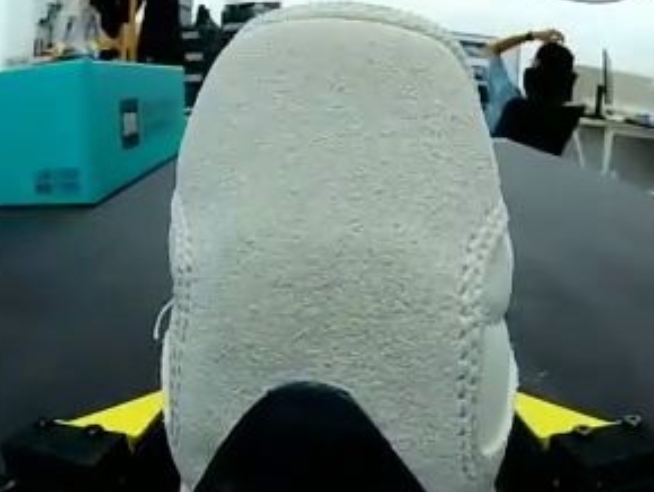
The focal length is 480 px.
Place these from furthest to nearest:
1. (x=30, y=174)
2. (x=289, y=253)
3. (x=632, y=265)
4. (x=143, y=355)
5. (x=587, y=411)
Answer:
(x=30, y=174) > (x=632, y=265) > (x=143, y=355) > (x=587, y=411) > (x=289, y=253)

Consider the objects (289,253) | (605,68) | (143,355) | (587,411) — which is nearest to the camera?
(289,253)

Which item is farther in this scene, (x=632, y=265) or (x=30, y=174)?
(x=30, y=174)

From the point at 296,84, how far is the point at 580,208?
45.5 centimetres

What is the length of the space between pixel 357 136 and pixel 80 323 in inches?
7.93

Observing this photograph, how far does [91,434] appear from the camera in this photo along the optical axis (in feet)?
0.238

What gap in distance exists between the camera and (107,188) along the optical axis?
0.448m

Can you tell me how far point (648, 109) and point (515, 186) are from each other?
3.557m

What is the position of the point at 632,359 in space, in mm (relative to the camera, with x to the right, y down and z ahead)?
(140, 55, 183)

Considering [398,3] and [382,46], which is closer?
[382,46]

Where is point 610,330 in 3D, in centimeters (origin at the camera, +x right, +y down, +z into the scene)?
(14.3, 4.5, 21.0)

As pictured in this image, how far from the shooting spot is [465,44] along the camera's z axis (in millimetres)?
2914

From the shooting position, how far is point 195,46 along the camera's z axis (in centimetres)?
258.3

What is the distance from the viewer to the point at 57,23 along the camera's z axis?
2851mm

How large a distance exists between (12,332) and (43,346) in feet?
0.088

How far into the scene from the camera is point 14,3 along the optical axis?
9.180 feet

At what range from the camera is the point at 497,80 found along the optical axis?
2.035m

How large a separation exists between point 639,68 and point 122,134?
3.924 metres

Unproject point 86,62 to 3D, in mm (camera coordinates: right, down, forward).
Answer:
(-224, -166, 378)

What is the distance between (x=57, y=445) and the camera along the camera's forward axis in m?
0.065

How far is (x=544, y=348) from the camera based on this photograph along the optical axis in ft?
0.654

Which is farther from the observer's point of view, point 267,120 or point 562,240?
point 562,240

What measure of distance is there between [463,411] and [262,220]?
4.1 cm
